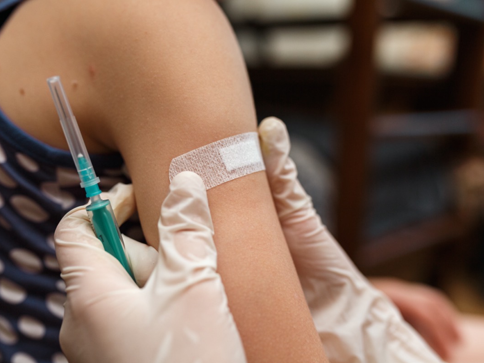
### What's the camera depth reading for the clear plastic needle cover? Tell me briefly.
Looks like 8.6 inches.

### How far off is the green syringe barrel @ (108, 230) from the syringe @ (89, 179)? Tell me briefly.
Approximately 1.0 inches.

### I'd like the distance from the camera to the green syringe barrel. Tell me briefly.
Estimated at 9.0 inches.

### Depth to the syringe, please. Answer in a sentence.
It's about 8.7 inches away.

### ok so point (51, 284) and point (80, 282), which one is further away from the camera in this shot
Answer in a sentence.
Point (51, 284), it's more distant.

### From where this photo was taken, how far away is point (11, 190)? Answer in a sentence.
I'd say 10.6 inches.

### So how far is point (80, 224) from the clear plastic needle cover @ (72, 136)? Tell me briefly.
About 1.7 inches, straight-line.

### Could you estimate how far point (80, 224) is from the camera? Tell me briefly.
Approximately 9.3 inches.

